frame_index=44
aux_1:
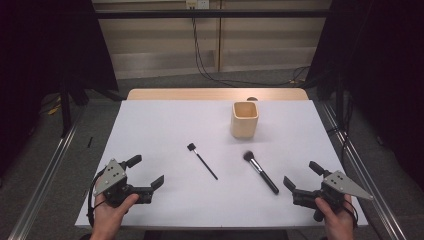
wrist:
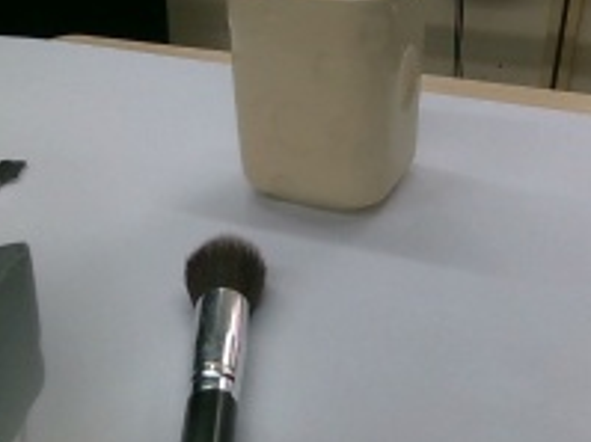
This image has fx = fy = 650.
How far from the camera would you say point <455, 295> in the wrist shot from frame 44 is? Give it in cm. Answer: 26.8cm
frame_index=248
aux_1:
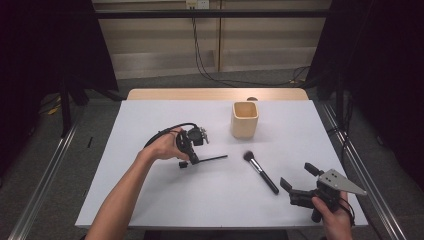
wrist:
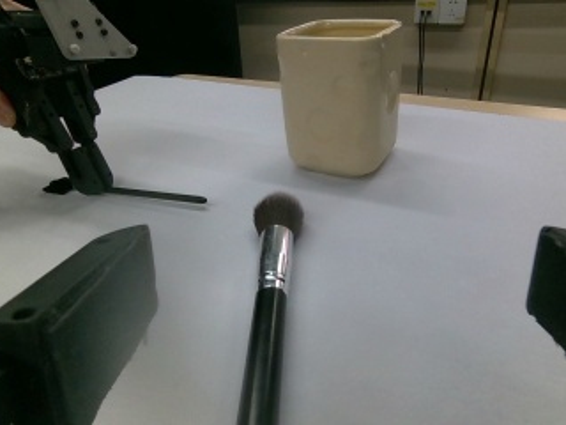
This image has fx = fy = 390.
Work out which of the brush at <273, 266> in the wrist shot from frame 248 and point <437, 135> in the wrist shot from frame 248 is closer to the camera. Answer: the brush at <273, 266> in the wrist shot from frame 248
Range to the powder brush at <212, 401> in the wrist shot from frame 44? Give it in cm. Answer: 20.3cm
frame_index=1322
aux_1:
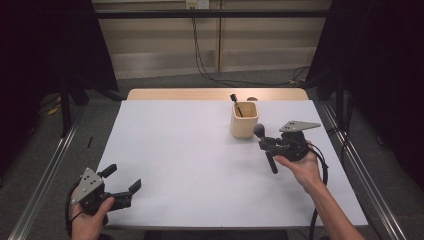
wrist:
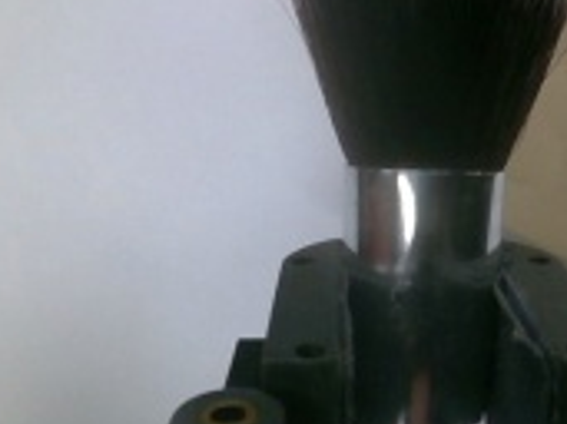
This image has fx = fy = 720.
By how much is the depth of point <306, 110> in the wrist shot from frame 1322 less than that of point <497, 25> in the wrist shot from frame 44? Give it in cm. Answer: 118.8cm
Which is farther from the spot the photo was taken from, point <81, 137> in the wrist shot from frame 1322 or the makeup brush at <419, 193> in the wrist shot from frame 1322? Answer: point <81, 137> in the wrist shot from frame 1322
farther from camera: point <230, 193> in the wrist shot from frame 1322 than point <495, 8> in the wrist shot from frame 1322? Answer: yes
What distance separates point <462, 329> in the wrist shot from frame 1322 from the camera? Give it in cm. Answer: 7.9cm
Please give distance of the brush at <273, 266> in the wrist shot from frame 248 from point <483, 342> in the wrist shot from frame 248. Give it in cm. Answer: 11.1cm
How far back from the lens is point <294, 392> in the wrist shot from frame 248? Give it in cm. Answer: 16.8cm
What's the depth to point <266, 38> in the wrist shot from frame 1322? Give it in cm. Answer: 32.4cm
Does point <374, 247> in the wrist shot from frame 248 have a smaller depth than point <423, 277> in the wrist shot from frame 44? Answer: yes
